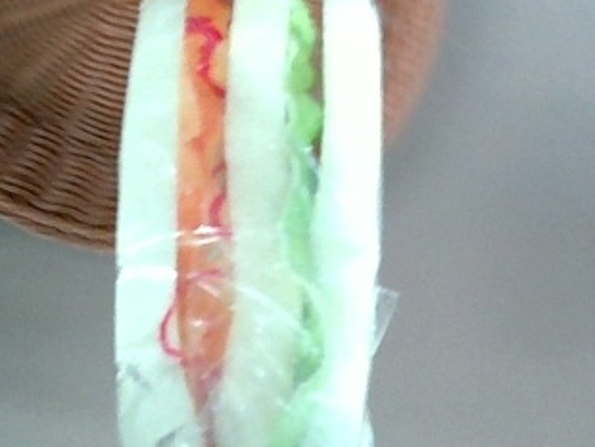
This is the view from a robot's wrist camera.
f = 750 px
<question>How long would a straight line from the surface at (x=576, y=39) to the surface at (x=214, y=148) be? Answer in a sentence.</question>
<answer>The actual distance between the surface at (x=576, y=39) and the surface at (x=214, y=148) is close to 33 cm.</answer>
<question>Which is further into the scene, the surface at (x=382, y=275) or the surface at (x=214, y=148)? Answer in a sentence.</question>
<answer>Of the surface at (x=382, y=275) and the surface at (x=214, y=148), the one sitting further away is the surface at (x=382, y=275).</answer>
<question>Which is closer to the camera if you compare the surface at (x=75, y=329) and the surface at (x=592, y=6)? Answer in a sentence.</question>
<answer>In the depth comparison of the surface at (x=75, y=329) and the surface at (x=592, y=6), the closer one is the surface at (x=592, y=6).</answer>
<question>Which lies at the greater depth: the surface at (x=242, y=68) or the surface at (x=475, y=160)? Answer in a sentence.</question>
<answer>Given the surface at (x=242, y=68) and the surface at (x=475, y=160), the farther one from the lens is the surface at (x=475, y=160).</answer>
<question>Camera-to-surface at (x=576, y=39) range? Answer in a sentence.</question>
<answer>The range from the camera to the surface at (x=576, y=39) is 40 cm.</answer>
<question>What's the spatial distance between the surface at (x=382, y=275) and the surface at (x=242, y=68)? Answer in a sentence.</question>
<answer>Going straight from the surface at (x=382, y=275) to the surface at (x=242, y=68) covers 34 cm.</answer>
<question>The surface at (x=475, y=160) from the surface at (x=75, y=329), distance? Answer in a sentence.</question>
<answer>Measured point to point, the surface at (x=475, y=160) and the surface at (x=75, y=329) are 27 cm apart.</answer>
